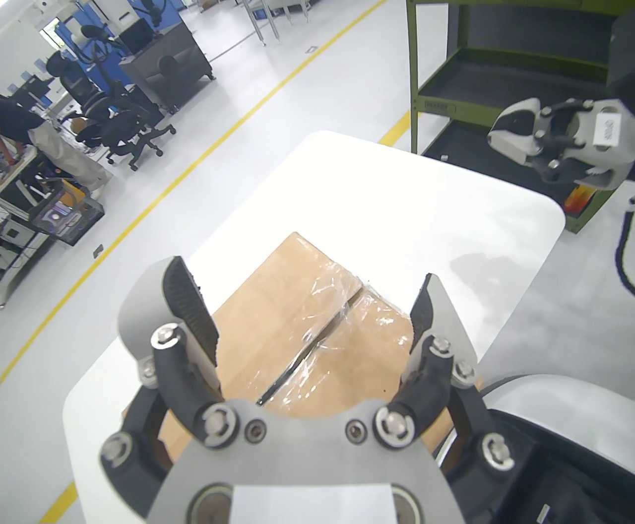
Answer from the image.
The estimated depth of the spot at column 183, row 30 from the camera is 242.2 centimeters.
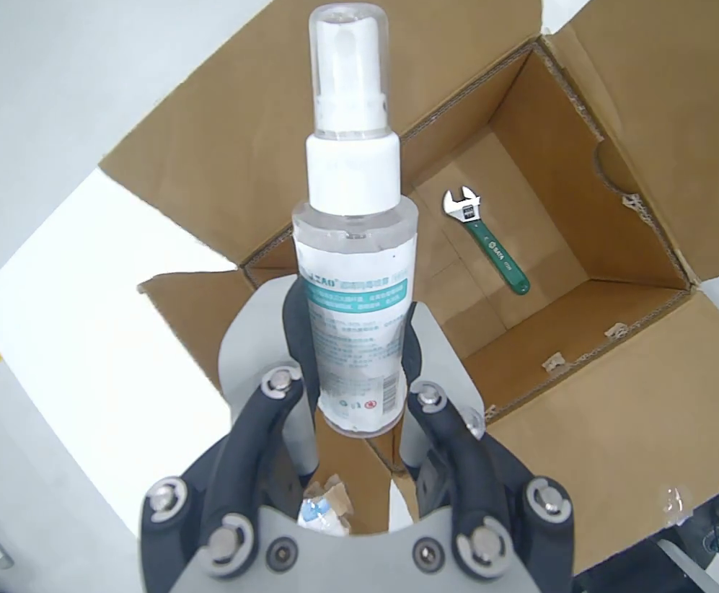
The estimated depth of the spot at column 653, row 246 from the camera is 27.9 centimeters.
